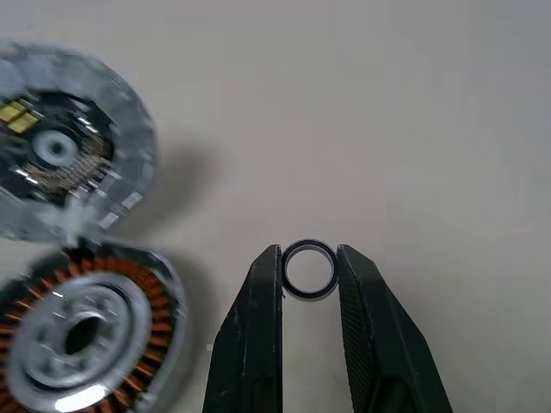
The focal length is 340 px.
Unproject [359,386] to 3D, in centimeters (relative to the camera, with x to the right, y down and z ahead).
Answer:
(1.9, 3.9, 7.1)

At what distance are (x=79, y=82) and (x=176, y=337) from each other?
115 millimetres

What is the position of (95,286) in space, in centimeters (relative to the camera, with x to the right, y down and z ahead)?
(-7.3, 3.4, 13.9)

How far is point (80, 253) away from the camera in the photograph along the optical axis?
149mm

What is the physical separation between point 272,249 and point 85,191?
100 millimetres

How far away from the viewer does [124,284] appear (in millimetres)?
140

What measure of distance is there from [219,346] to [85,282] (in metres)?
0.098

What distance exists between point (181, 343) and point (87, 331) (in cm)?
3.9

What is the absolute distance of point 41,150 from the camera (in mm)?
146

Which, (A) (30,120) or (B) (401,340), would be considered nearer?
(B) (401,340)

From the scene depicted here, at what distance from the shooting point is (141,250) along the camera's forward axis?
0.497 feet

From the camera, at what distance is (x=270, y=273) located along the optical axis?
3.30 inches

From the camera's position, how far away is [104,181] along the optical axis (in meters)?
0.151

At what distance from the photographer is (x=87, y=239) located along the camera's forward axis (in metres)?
0.149

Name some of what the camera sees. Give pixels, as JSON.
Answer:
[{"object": "small dark metal ring", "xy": [308, 269]}]

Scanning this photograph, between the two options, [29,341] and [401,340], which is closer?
[401,340]

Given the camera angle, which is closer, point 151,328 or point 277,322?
point 277,322

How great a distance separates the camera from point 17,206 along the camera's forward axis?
0.452ft
